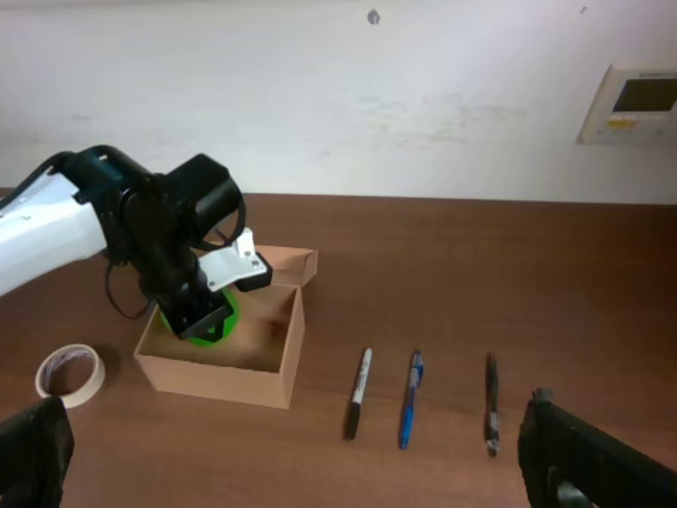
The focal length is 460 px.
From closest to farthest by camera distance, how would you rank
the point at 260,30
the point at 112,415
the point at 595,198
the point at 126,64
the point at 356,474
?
the point at 356,474 < the point at 112,415 < the point at 260,30 < the point at 126,64 < the point at 595,198

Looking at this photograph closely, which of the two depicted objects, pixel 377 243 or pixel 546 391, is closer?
pixel 546 391

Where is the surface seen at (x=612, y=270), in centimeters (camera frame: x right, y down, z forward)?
(44.3, 2.6, 78.1)

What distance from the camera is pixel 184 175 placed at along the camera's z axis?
430 millimetres

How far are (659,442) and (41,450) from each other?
707 millimetres

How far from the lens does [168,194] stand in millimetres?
381

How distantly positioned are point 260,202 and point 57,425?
0.827m

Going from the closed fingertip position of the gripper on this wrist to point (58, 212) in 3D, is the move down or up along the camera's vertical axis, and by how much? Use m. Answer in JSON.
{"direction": "up", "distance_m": 0.065}

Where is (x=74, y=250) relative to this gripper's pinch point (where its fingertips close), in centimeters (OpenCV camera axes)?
(-19.5, -3.7, 24.1)

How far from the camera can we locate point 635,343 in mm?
687

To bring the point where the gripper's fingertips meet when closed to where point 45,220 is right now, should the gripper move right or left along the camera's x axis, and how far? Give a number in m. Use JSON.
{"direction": "left", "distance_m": 0.203}

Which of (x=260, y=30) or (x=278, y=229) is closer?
(x=260, y=30)

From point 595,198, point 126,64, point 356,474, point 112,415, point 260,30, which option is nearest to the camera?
point 356,474

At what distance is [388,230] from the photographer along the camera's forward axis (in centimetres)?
84.1

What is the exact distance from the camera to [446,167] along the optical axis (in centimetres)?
84.5

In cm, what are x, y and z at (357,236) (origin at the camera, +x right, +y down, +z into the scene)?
(3.2, -3.2, 83.1)

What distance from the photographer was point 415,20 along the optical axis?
65.5cm

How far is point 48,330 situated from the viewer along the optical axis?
69.4cm

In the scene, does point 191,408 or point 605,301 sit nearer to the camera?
point 191,408

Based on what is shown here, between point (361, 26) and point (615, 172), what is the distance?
514mm

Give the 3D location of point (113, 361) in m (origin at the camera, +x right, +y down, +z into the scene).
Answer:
(-0.338, 0.163, 0.660)

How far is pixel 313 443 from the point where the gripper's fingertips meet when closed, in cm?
53.4

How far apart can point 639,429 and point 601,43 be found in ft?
1.700

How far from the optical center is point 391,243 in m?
0.820

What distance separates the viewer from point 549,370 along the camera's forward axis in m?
0.657

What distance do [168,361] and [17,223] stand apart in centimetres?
27.9

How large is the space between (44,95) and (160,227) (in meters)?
0.591
